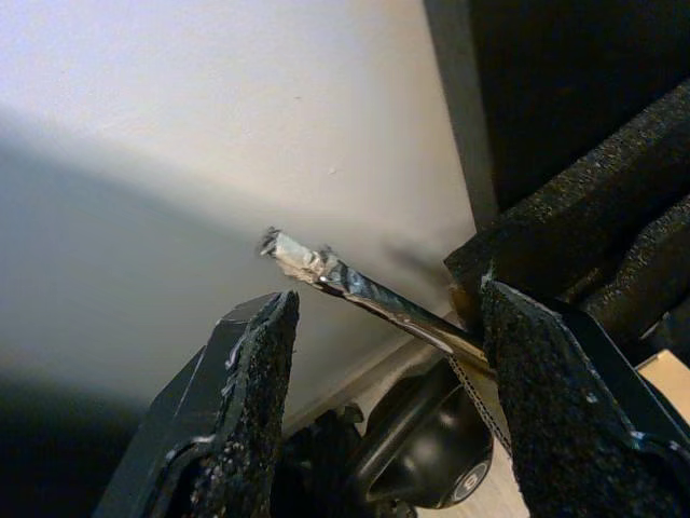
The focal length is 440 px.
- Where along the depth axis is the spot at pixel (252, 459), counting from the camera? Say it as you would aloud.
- Seventy-one millimetres
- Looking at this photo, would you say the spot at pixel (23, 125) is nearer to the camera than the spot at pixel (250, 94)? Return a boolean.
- True
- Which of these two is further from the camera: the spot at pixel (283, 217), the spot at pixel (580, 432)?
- The spot at pixel (283, 217)
